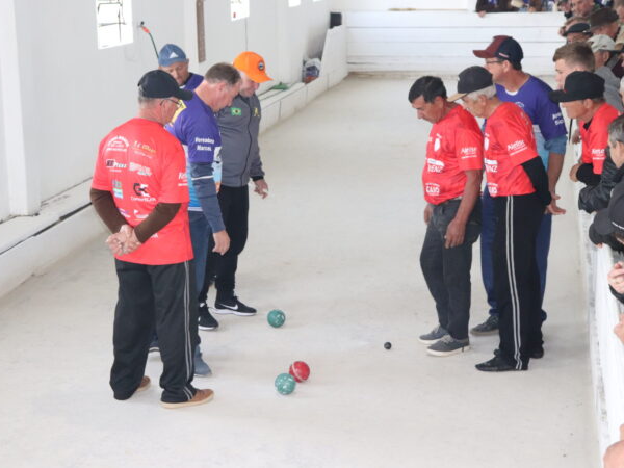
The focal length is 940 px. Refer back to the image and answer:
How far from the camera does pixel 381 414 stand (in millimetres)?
4333

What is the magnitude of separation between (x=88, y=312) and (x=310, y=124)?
23.5 ft

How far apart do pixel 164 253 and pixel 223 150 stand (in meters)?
1.31

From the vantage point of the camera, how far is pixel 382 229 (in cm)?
747

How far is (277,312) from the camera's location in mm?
5383

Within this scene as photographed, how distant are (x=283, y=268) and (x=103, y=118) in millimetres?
2369

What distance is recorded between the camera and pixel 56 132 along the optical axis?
6961mm

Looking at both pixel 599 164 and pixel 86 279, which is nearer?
pixel 599 164

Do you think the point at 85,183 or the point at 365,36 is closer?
the point at 85,183

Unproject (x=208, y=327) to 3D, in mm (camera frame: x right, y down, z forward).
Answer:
(-591, 532, 5327)

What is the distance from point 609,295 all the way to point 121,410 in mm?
2231

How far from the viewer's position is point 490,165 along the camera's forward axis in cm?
457

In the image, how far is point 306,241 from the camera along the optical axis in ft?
23.3

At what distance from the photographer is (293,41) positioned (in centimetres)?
1419

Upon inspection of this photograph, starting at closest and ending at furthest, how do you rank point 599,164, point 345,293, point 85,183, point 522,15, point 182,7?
point 599,164 → point 345,293 → point 85,183 → point 182,7 → point 522,15

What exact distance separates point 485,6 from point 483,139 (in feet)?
43.6

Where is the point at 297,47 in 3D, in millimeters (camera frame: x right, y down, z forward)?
(-219, -2906, 14555)

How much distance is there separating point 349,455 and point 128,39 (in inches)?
210

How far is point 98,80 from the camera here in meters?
7.67

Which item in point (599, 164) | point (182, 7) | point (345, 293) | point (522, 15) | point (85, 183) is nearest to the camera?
point (599, 164)

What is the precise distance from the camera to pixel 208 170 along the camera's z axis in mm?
4552

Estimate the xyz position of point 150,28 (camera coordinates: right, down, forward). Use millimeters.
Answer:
(-1487, -1890, 8558)

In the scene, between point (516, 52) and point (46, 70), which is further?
point (46, 70)
